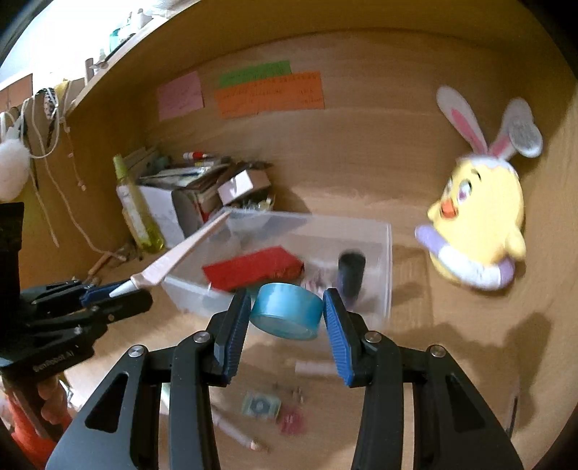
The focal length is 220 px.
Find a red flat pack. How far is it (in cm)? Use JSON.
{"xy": [249, 271], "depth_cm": 27.4}
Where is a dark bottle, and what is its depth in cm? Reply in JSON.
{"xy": [350, 271], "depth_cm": 19.4}
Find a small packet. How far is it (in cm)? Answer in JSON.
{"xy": [260, 405], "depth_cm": 16.6}
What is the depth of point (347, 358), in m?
0.07
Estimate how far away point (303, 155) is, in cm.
37.0
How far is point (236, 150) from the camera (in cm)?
41.0
